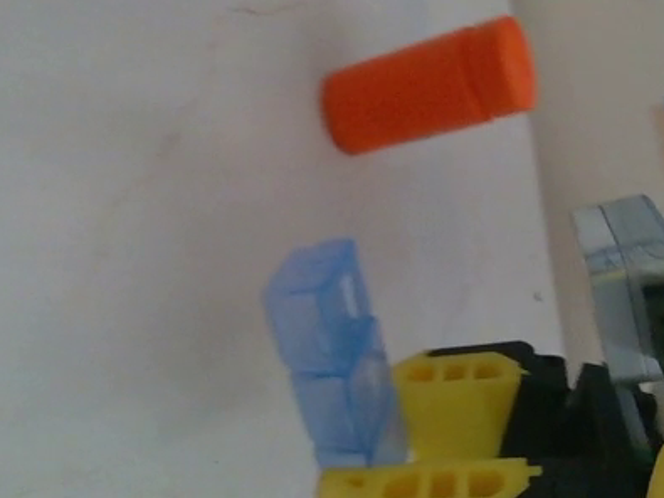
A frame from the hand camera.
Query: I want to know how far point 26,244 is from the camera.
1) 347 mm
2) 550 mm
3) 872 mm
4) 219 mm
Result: 4
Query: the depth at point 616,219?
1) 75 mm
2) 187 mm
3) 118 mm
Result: 2
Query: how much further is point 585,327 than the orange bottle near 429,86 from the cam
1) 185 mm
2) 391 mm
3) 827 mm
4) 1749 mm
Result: 2
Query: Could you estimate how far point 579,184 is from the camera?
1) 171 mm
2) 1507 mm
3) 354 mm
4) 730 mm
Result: 4
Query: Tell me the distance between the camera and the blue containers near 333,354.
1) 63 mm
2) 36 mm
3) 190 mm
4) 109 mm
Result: 3
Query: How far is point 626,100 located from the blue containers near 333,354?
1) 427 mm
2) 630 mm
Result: 2
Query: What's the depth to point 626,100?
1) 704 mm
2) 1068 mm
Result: 1
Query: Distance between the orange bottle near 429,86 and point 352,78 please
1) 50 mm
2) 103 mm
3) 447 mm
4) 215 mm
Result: 1
